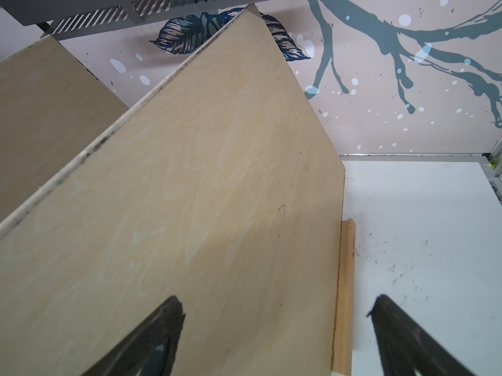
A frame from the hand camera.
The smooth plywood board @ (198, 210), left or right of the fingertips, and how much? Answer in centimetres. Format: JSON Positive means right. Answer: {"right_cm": -6}
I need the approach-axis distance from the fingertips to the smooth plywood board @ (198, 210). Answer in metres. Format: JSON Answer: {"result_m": 0.06}
